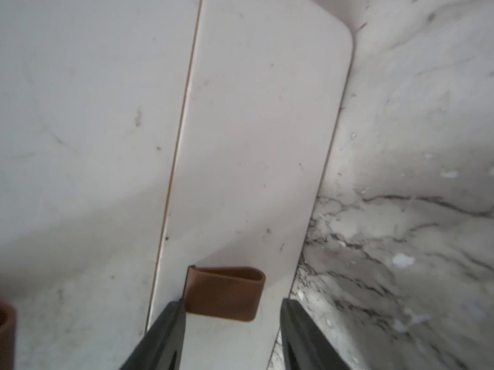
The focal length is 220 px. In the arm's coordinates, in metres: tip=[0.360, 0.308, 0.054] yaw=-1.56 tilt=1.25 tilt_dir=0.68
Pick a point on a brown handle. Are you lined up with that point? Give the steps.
Brown handle: pixel (223, 290)
Going straight down, the gripper lands at: (229, 314)
Gap right in the image ≈ 0.001 m
Gap up in the image ≈ 0.010 m
Image right, in the arm's axes = (cos(yaw), sin(yaw)) = (cos(-1.56), sin(-1.56)) = (0.011, -1.000)
Image up, in the arm's axes = (-sin(yaw), cos(yaw)) = (1.000, 0.011)
Move = gap right × image right + gap up × image up = 0.001 × (0.011, -1.000) + 0.010 × (1.000, 0.011) = (0.010, -0.001) m
New position = tip + move = (0.360, 0.308) + (0.010, -0.001) = (0.370, 0.307) m
Distance to move = √(0.010² + (-0.001)²) = 0.010 m
Lined up (within 0.02 m)? 0.010 < 0.02, so yes
